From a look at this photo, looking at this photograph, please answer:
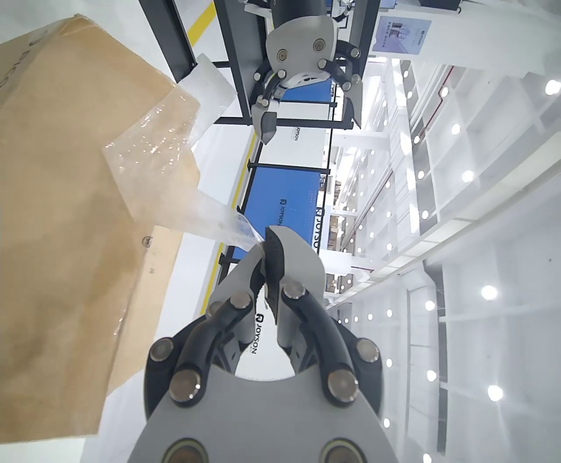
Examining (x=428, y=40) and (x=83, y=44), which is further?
(x=428, y=40)

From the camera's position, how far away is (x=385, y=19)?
257.0 cm

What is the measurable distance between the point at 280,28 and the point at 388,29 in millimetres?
4006

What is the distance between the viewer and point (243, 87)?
63.3cm

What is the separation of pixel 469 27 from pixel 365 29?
3973 millimetres

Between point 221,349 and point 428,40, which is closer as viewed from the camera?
point 221,349

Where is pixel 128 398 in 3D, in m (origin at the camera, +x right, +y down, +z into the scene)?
(-0.922, 1.049, 1.346)

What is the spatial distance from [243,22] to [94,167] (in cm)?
70.2

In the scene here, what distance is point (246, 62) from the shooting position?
2.085 ft

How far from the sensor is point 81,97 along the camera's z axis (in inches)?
6.27

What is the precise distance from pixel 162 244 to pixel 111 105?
16.9 cm

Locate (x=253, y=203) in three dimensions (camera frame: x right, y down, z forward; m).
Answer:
(-0.228, -0.360, 2.501)

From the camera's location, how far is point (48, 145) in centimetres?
14.5

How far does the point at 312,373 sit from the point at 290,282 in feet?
0.112

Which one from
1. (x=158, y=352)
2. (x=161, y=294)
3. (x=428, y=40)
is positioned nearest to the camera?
(x=158, y=352)

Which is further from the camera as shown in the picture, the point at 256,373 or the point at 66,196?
the point at 256,373

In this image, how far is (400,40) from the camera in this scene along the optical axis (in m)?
2.779

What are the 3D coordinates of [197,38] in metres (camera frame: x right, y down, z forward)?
(-0.526, -1.413, 1.419)

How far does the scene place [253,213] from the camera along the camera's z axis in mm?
2459

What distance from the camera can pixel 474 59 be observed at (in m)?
2.736

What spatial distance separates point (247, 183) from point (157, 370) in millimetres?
2679

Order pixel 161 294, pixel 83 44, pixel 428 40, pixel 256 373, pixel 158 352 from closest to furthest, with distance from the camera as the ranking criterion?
1. pixel 158 352
2. pixel 83 44
3. pixel 161 294
4. pixel 256 373
5. pixel 428 40

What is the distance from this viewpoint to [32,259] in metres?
0.144
